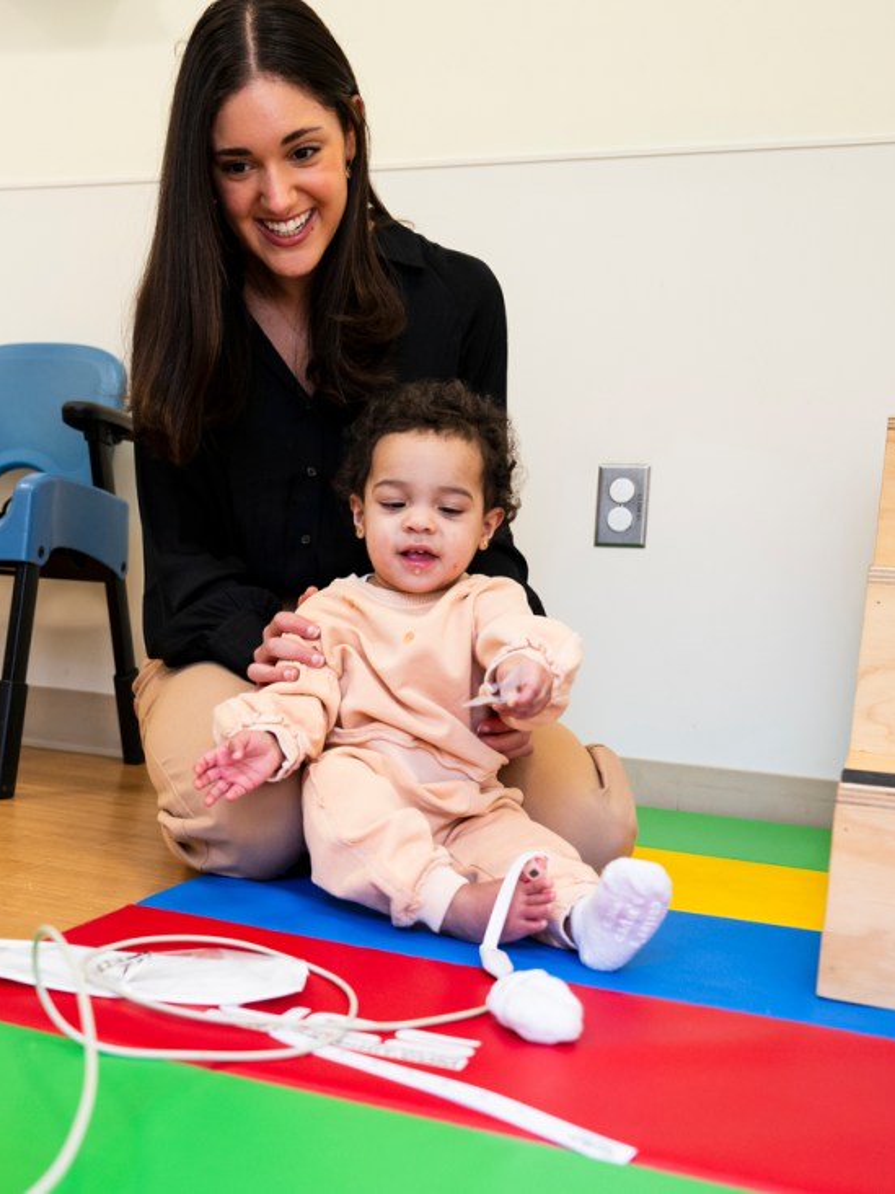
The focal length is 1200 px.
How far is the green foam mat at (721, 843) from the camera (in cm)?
166.5
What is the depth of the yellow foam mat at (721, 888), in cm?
141.3
